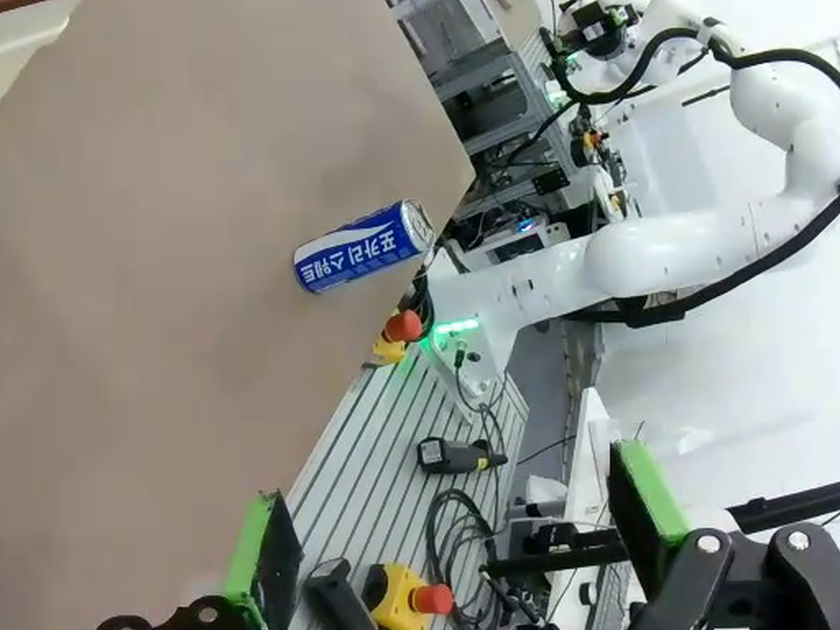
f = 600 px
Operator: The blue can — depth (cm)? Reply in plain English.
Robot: 52.5 cm from the camera.
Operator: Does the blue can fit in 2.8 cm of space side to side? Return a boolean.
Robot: false
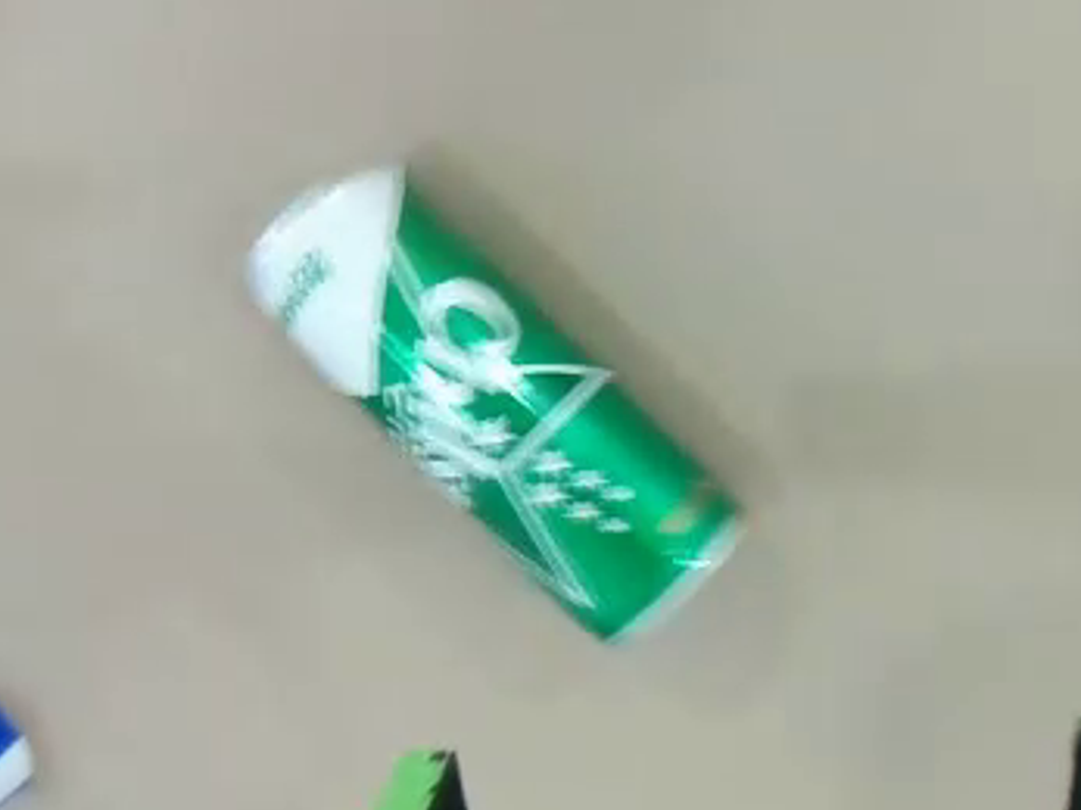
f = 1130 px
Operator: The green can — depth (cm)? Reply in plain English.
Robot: 24.5 cm from the camera.
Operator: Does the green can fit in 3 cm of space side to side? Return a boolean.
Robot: false
